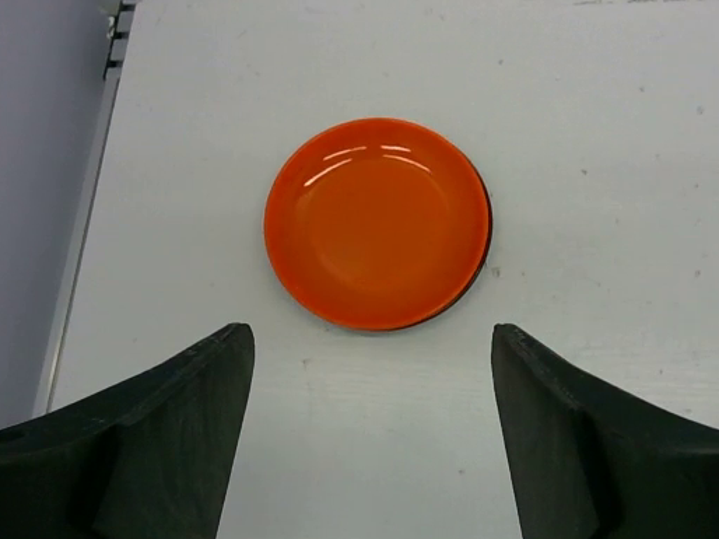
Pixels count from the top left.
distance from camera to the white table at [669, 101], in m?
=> 0.394
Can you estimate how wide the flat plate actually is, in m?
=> 0.152
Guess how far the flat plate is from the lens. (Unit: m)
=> 0.378
